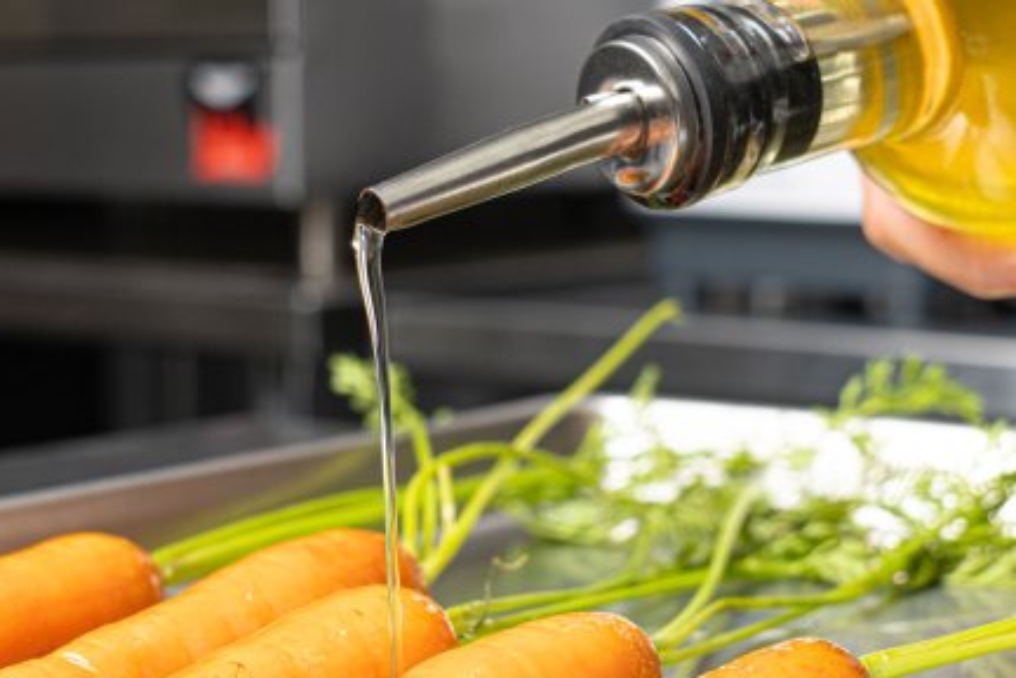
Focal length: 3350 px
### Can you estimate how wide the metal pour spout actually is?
1.1 cm

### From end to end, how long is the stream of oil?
9.1 cm

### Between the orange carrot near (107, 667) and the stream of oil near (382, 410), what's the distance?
9.1 cm

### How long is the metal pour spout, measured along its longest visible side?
6.0 cm

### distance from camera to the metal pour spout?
65.6 cm

